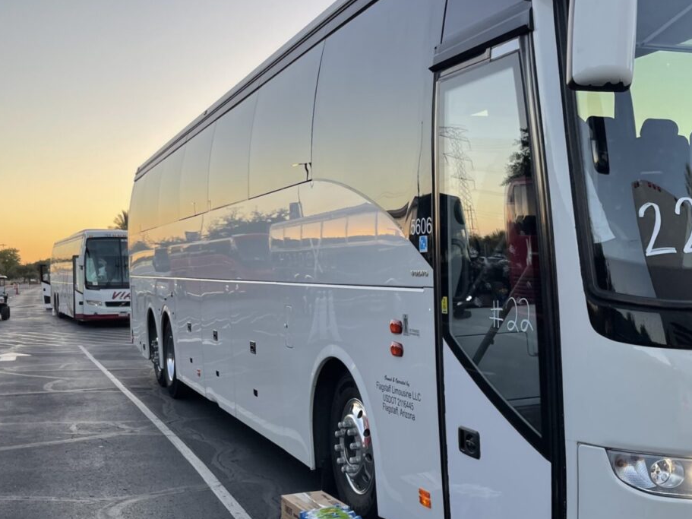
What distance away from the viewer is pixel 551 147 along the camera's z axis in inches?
137

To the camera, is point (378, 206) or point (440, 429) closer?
point (440, 429)

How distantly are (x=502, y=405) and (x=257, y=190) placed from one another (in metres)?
4.57

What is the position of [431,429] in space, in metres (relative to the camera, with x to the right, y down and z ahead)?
(0.45, 0.89, 4.46)

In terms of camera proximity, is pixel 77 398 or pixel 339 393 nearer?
pixel 339 393

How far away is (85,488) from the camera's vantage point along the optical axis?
7204mm

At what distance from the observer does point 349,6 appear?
6208 mm

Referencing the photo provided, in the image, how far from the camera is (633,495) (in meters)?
3.17

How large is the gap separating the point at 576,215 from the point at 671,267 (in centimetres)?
40

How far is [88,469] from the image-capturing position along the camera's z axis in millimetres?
7883

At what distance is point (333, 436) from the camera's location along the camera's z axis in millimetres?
6092

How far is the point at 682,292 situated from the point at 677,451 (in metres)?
0.59

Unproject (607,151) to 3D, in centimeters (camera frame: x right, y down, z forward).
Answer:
(102, -42, 338)

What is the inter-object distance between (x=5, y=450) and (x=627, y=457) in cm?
732

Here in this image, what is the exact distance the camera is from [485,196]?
405 cm

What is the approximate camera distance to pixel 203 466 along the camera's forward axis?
7.89 metres

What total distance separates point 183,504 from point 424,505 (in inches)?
106

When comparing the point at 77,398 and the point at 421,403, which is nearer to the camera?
the point at 421,403

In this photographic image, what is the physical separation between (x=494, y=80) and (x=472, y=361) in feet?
4.28

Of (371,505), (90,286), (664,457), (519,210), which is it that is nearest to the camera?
(664,457)

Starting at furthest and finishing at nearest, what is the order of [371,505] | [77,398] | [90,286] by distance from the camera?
1. [90,286]
2. [77,398]
3. [371,505]

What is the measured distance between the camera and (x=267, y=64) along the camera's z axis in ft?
26.8

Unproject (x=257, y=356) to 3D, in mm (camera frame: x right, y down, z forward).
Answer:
(-791, 868, 7714)
